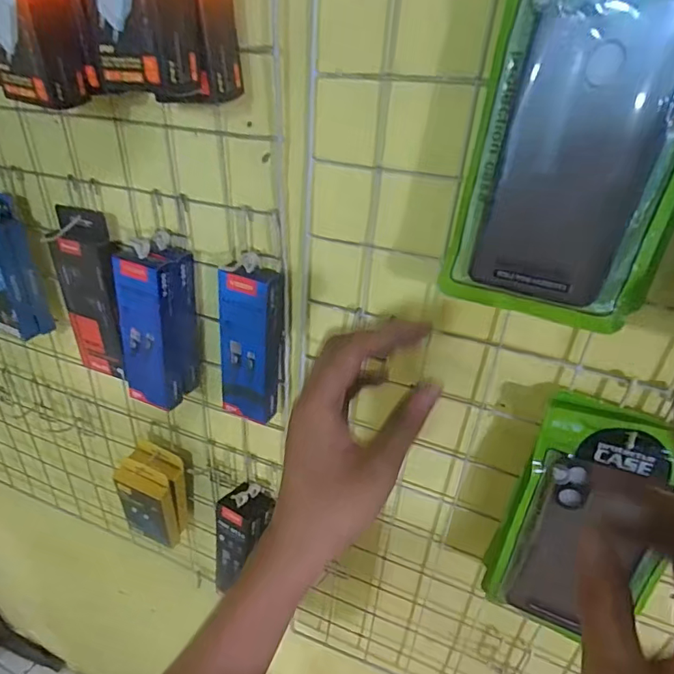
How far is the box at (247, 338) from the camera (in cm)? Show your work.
Opposite edges: (250, 251), (250, 421)
True size ≈ 16.1 cm
Size in pixels = 421 - 251 = 170 px
Focal length ≈ 510 px
Depth = focal length × true size / size in pixels = 510 × 16.1 / 170 = 48.3 cm
